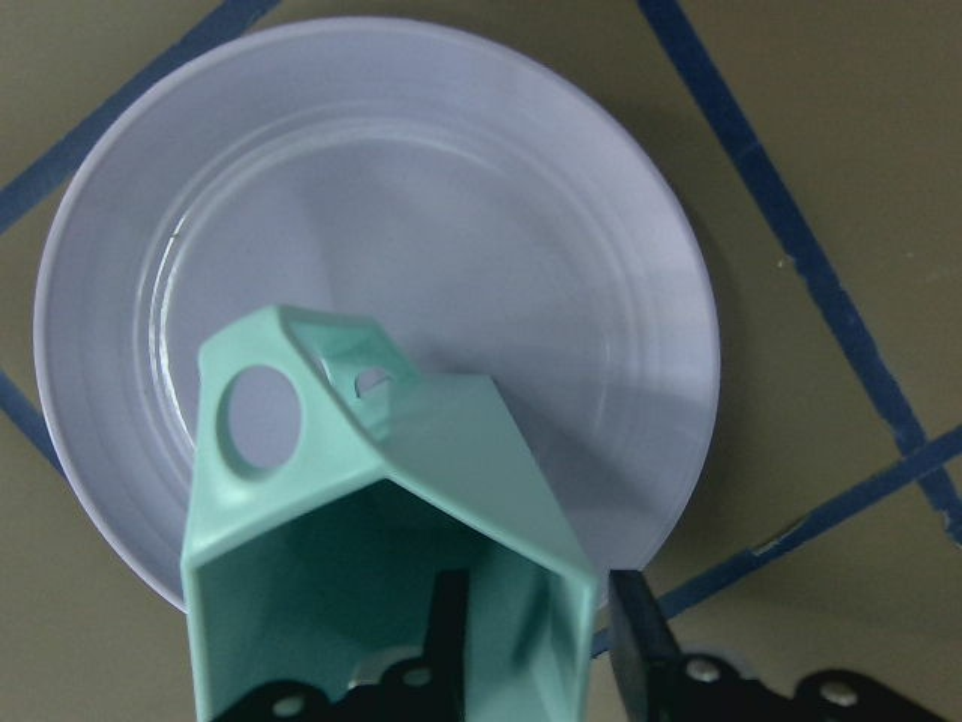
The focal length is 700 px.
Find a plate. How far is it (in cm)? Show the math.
Location: (396, 172)
Endpoints: (35, 332), (706, 274)
Size in pixels = sqrt((706 - 35)^2 + (332 - 274)^2) = 674 px
Actual size: about 19.4 cm
Depth = focal length * actual size / size in pixels = 700 * 19.4 / 674 = 20.1 cm
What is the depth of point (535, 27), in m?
0.202
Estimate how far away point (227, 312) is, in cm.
22.2
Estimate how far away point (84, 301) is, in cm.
20.8
